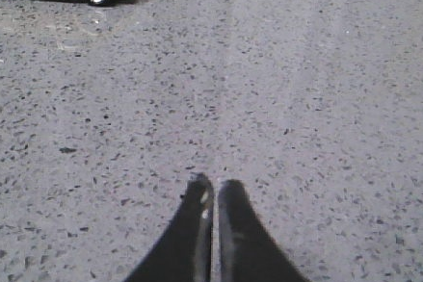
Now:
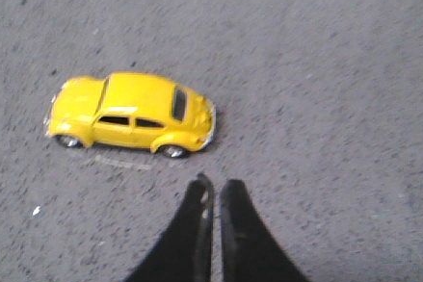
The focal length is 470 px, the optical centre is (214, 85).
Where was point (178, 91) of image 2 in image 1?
out of view
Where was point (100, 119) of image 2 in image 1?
out of view
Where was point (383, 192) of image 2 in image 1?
[329, 30]
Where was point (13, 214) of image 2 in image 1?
out of view
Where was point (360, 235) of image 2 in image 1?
[307, 57]
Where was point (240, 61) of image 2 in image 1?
out of view
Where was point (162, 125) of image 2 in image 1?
out of view
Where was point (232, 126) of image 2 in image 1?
out of view
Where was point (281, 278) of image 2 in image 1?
on the gripper
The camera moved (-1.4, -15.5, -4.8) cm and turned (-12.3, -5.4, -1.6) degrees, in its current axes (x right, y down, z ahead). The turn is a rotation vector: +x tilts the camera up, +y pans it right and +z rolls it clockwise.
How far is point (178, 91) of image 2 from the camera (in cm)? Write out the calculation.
Same point in image 1: out of view, so can't triangulate
Estimated depth: about 31.0 cm
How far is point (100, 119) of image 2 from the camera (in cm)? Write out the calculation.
Same point in image 1: out of view, so can't triangulate
Estimated depth: about 29.9 cm
